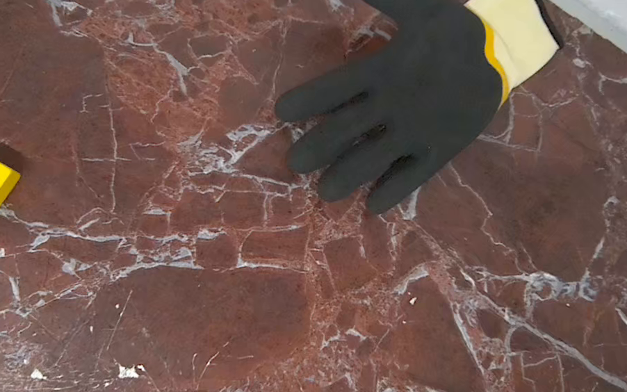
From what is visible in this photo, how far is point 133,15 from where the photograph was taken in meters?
0.320

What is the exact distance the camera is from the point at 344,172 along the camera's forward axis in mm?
325

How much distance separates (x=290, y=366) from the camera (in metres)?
0.316

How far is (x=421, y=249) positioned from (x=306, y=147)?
0.114 meters

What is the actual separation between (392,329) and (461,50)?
0.665 feet

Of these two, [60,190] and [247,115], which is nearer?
[60,190]

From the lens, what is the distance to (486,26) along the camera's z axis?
37.5cm

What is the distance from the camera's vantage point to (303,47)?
35.0 centimetres

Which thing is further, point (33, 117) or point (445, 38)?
point (445, 38)

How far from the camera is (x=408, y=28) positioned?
338 mm

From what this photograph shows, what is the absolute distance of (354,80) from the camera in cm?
33.2

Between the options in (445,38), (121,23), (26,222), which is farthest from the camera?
(445,38)

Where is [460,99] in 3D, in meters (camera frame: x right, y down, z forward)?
(0.110, -0.068, 0.352)

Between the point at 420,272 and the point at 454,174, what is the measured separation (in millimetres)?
78

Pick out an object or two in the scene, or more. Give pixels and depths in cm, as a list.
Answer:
- black glove [409,85]: 33.7 cm

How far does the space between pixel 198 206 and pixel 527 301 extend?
26.2cm

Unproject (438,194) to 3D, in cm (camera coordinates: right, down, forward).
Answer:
(9.6, -0.1, 36.3)

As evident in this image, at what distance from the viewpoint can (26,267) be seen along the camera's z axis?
0.928 feet
